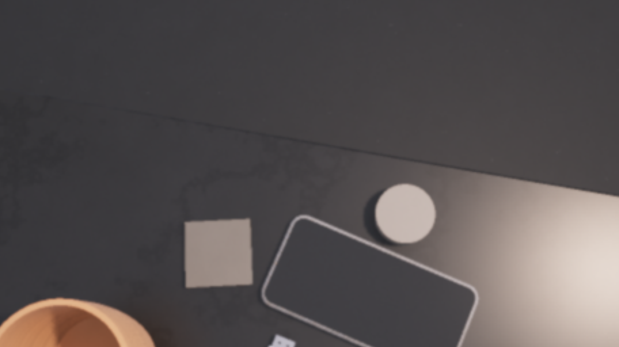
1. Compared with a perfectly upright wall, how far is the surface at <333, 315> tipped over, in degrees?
90
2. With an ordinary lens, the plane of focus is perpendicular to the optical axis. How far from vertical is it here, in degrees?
79
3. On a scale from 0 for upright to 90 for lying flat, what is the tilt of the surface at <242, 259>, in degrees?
90
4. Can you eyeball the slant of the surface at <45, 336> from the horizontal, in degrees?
84
